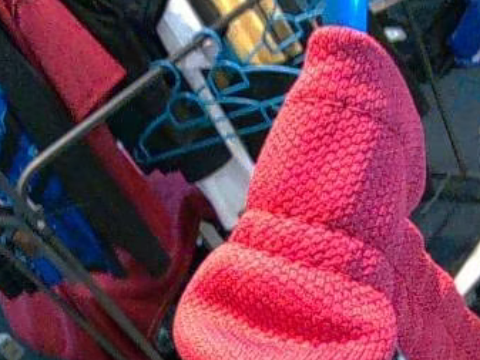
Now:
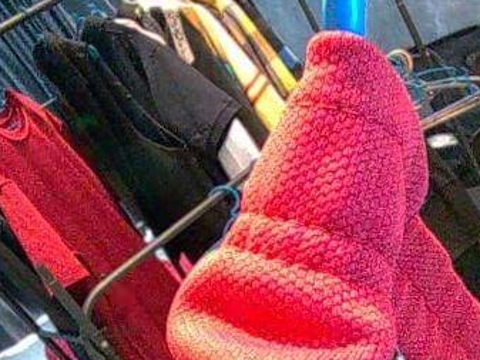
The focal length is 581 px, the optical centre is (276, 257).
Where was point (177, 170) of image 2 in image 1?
[112, 42]
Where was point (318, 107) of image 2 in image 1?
moved
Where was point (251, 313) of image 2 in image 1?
moved
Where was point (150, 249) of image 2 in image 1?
[85, 127]
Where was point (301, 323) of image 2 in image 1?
moved
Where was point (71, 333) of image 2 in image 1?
[4, 214]
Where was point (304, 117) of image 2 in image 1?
moved
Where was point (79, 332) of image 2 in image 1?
[12, 212]
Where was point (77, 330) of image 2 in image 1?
[10, 211]
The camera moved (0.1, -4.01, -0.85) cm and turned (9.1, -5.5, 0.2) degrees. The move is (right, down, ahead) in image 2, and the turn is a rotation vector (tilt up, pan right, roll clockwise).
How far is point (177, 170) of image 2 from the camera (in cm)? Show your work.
Match in image 1: (112, 42)
Lens distortion: small
With the camera's turn undone = (112, 42) rotated by (-9.1, 5.5, -0.2) degrees = (176, 146)
Shift in y = 146 - 170 = -24 px
Pixels from centre = 146 - 257 = -111 px
Depth = (focal length * move down - pixels from centre * move ahead) / shift = (581 * (-4.01) - (-111) * (-0.85)) / (-24) = (-2329.81 - 94.35) / (-24) = -2424.16 / (-24) = 101.0 cm
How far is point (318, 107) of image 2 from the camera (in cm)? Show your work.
Match in image 1: it moved, so can't triangulate
Depth by eye ≈ 8.5 cm
